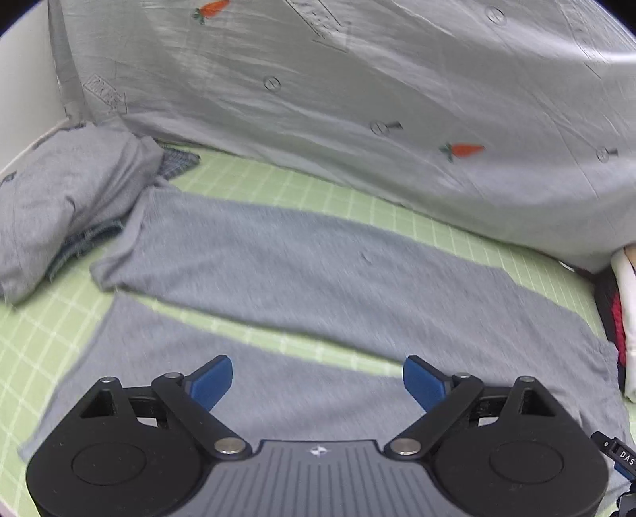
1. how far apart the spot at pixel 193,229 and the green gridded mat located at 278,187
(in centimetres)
approximately 15.2 centimetres
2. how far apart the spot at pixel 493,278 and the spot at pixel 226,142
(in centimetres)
approximately 52.5 centimetres
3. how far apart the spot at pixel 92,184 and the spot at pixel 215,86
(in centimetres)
approximately 31.5 centimetres
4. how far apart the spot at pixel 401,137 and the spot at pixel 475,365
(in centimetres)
approximately 35.7 centimetres
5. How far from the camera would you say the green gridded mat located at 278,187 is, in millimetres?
approximately 434 millimetres
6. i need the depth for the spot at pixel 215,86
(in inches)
approximately 17.3 inches
